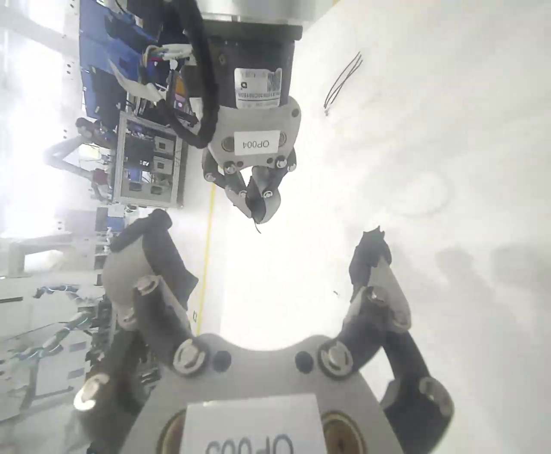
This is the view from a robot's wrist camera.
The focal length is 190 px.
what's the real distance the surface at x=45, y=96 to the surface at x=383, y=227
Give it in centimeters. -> 597.6 centimeters
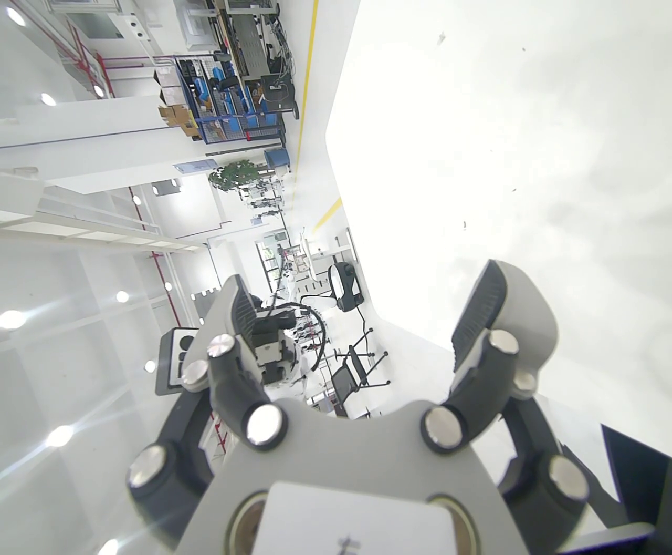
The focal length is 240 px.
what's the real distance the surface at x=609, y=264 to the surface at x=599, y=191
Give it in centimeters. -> 5.5 centimeters
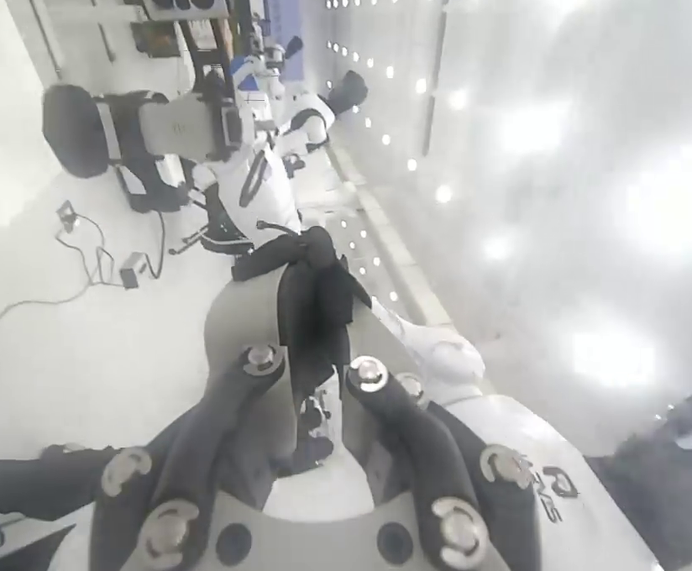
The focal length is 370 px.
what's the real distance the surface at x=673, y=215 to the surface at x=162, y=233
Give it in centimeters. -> 510.2 centimeters
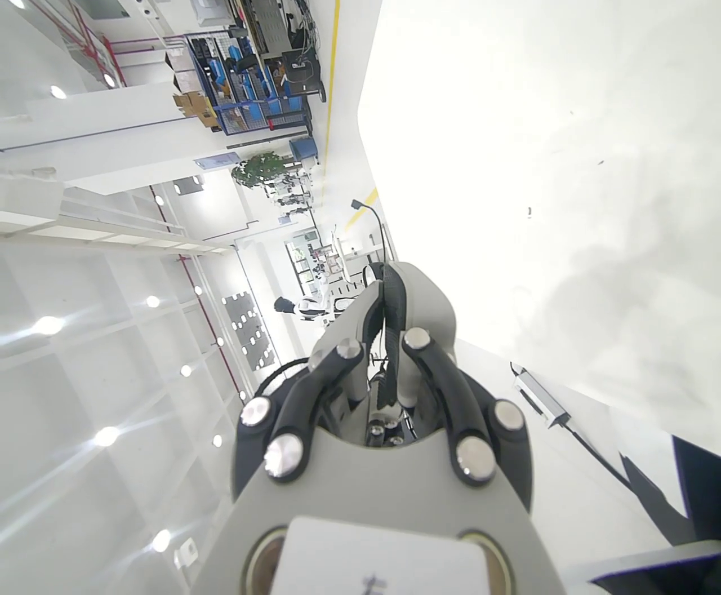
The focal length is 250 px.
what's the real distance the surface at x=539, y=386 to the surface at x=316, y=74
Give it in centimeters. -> 410.2 centimeters
